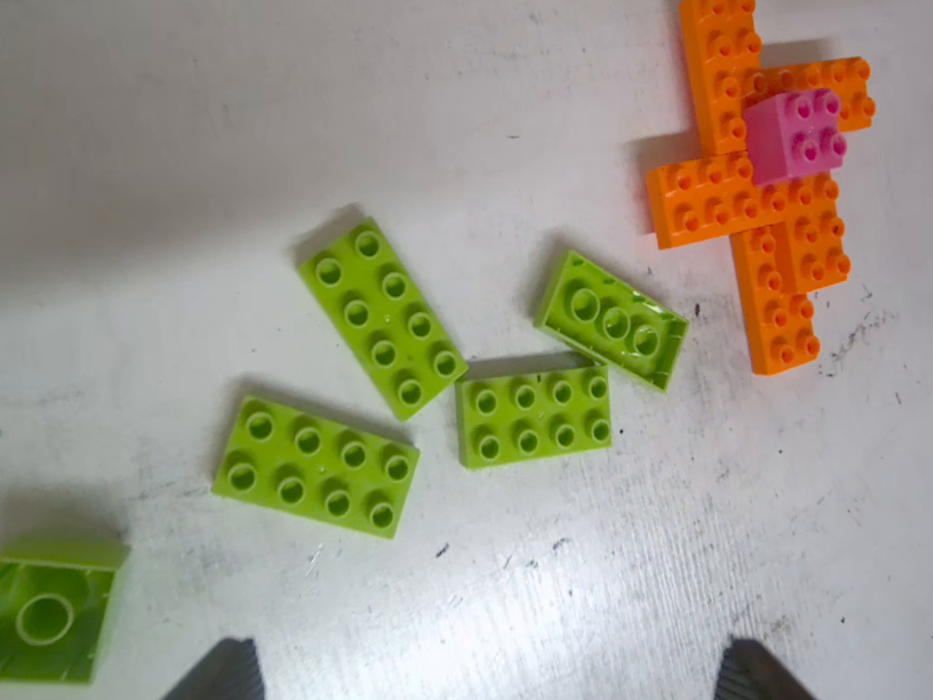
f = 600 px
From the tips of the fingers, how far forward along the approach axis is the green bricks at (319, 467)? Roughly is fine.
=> Approximately 0.10m.
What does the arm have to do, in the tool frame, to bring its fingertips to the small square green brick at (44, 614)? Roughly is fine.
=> In the gripper frame, the offset from the fingertips to the small square green brick at (44, 614) is 0.12m to the left, 0.05m down and 0.05m forward.
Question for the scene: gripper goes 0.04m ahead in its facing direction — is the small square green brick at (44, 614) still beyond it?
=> Yes.
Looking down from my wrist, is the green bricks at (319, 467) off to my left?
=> Yes.
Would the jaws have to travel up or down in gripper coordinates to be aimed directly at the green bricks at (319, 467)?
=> In gripper coordinates, the vertical direction toward the green bricks at (319, 467) is down.
